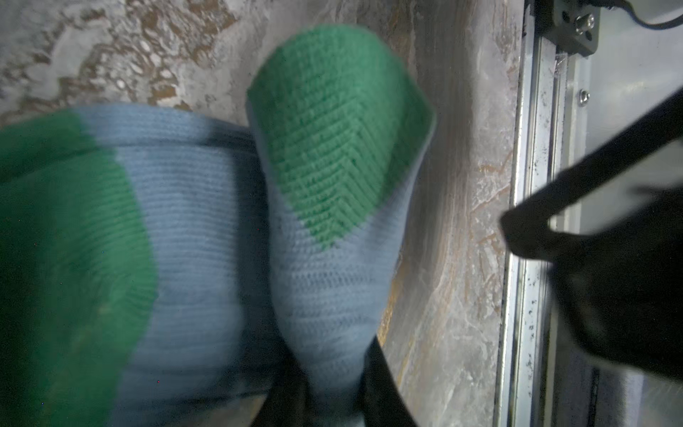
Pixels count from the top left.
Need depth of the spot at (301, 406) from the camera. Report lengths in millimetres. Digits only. 64
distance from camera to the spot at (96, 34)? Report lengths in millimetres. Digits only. 66
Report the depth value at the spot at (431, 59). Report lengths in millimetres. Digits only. 122
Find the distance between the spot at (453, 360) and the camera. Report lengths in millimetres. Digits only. 138
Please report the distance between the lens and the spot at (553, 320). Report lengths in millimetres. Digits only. 182
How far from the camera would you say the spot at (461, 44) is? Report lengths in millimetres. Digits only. 131
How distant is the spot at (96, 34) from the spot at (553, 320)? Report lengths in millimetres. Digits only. 289
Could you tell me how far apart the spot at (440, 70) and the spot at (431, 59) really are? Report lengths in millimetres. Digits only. 8
